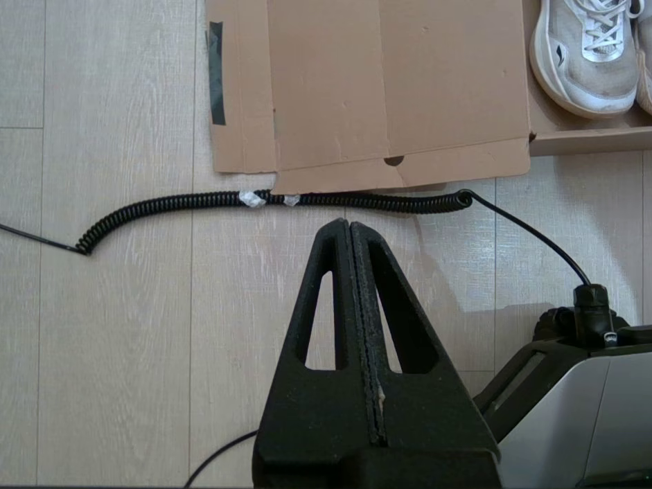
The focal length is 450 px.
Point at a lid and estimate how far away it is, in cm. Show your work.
Pixel: (392, 84)
Opposite edges: (209, 97), (529, 97)
Size in the image = 529 - 209 = 320 px
True size ≈ 39.6 cm
Distance = focal length * true size / size in the image = 450 * 39.6 / 320 = 55.7 cm
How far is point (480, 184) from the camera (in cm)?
61.2
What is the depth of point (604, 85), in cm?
55.0
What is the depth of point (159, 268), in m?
0.609
